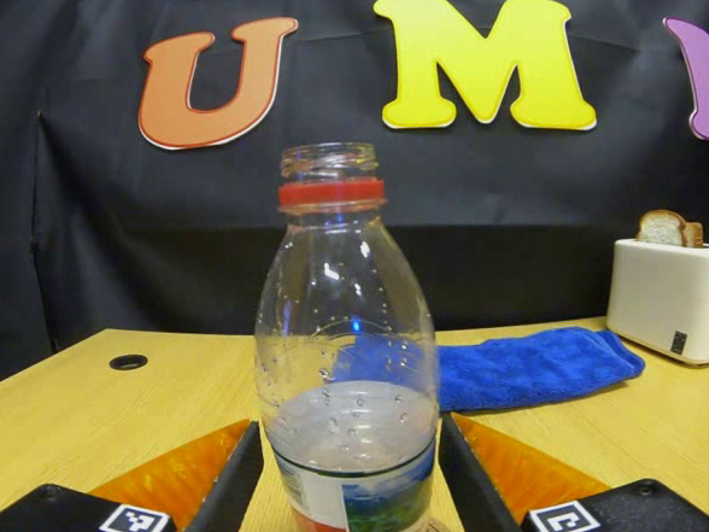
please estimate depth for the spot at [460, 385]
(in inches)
Approx. 12.8 in

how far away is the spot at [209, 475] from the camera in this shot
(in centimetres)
Approx. 9.9 cm

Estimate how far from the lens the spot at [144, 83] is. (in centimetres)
Approx. 53.5 cm

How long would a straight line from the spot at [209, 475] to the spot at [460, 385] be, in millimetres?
Approx. 271 mm

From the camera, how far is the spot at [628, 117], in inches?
Approx. 18.0 in

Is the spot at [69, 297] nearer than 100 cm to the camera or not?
Yes

